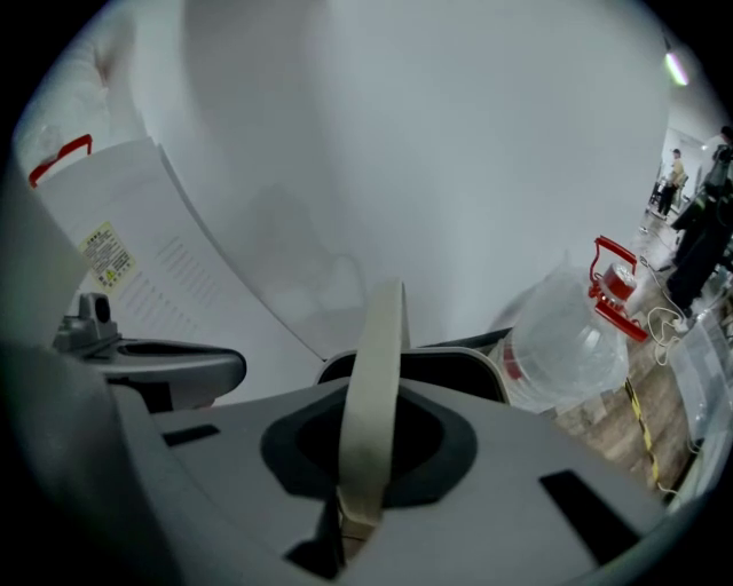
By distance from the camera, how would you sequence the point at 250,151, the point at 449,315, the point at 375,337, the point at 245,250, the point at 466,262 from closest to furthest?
the point at 375,337, the point at 250,151, the point at 245,250, the point at 466,262, the point at 449,315

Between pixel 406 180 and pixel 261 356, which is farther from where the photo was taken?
pixel 261 356

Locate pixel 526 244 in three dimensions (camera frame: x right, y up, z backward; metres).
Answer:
(0.321, 0.099, -0.279)

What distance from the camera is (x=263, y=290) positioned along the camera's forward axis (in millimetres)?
343

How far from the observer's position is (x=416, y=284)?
35.6 centimetres

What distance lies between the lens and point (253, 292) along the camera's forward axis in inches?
13.52

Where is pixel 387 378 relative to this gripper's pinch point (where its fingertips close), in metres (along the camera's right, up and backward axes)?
(0.015, 0.011, 0.028)

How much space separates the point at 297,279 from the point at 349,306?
0.13 metres

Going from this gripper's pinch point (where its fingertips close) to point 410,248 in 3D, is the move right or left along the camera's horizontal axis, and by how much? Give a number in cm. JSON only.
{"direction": "right", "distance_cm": 7.6}

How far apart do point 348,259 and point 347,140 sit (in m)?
0.18

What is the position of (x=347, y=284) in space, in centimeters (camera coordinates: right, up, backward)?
(-4.7, 1.6, -34.8)

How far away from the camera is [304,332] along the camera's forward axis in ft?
1.56

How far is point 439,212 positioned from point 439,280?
0.15 m

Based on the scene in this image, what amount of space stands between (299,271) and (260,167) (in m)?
0.19

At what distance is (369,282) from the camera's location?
1.134ft

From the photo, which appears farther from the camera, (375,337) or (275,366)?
(275,366)

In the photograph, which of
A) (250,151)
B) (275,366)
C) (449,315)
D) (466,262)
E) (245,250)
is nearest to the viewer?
(250,151)

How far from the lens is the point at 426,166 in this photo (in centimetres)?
19.3

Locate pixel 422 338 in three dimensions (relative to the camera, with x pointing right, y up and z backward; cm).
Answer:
(16.5, -14.8, -53.3)

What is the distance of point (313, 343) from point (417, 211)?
48.1 centimetres

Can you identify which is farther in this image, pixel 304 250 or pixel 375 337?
pixel 304 250

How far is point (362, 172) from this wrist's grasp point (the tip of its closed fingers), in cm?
22.9

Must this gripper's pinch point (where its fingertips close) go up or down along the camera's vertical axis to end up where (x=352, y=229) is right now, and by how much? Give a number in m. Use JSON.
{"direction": "up", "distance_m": 0.151}

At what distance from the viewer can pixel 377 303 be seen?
0.11 meters

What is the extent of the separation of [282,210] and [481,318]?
0.57 metres

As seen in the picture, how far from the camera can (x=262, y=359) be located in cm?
33.9

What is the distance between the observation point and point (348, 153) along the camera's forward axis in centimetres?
18.1
